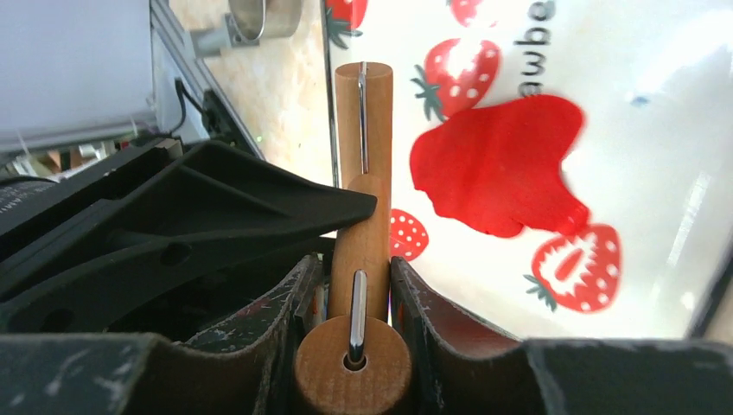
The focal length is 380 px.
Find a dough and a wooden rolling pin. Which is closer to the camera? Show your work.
Dough: at (497, 164), depth ≈ 22.8 cm
Wooden rolling pin: at (363, 112), depth ≈ 15.6 cm
Depths: 15.6 < 22.8
Answer: wooden rolling pin
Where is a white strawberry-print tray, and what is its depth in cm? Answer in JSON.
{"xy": [657, 216], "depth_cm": 17.5}
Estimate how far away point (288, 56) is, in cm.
36.0
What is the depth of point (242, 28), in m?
0.35
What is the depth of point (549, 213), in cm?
21.4
